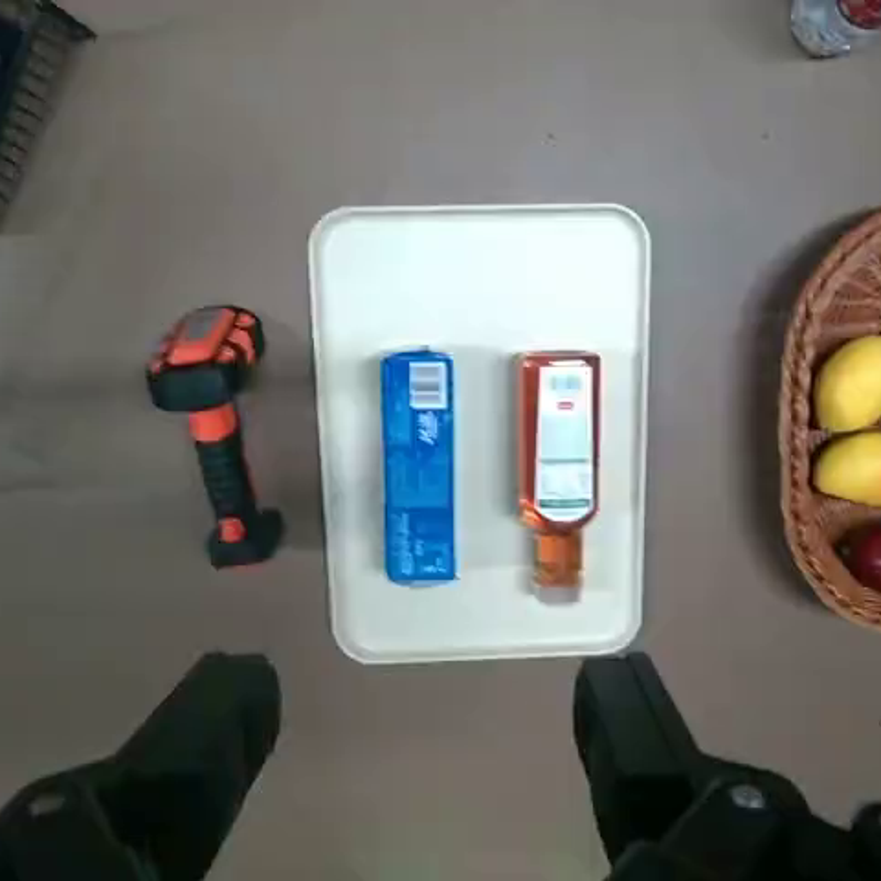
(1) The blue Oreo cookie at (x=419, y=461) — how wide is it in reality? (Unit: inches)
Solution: 2.0 inches.
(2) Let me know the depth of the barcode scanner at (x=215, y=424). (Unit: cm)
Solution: 49.1 centimeters.
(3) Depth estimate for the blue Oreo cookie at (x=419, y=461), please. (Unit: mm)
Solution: 530 millimeters.
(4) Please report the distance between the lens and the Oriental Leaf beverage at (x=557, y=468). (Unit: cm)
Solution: 53.1 centimeters.
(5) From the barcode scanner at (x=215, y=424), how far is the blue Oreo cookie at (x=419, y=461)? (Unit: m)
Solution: 0.146 meters.
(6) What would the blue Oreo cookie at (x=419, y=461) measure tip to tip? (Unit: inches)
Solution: 7.0 inches.
